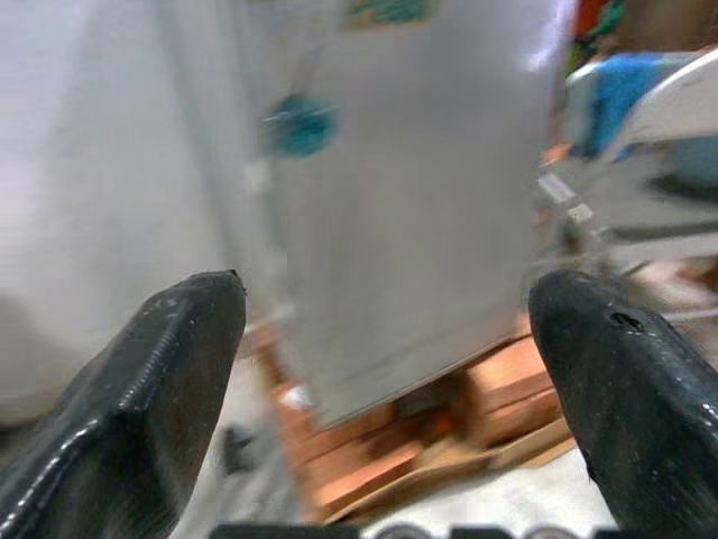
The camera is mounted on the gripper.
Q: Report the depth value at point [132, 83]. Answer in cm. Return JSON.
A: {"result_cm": 84.5}
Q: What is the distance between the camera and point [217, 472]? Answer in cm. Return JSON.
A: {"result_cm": 95.8}
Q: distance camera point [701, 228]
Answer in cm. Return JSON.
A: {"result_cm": 86.1}
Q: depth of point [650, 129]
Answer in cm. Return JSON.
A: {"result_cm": 74.0}
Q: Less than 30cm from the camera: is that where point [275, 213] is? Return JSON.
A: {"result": false}
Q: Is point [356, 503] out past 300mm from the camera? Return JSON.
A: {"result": true}
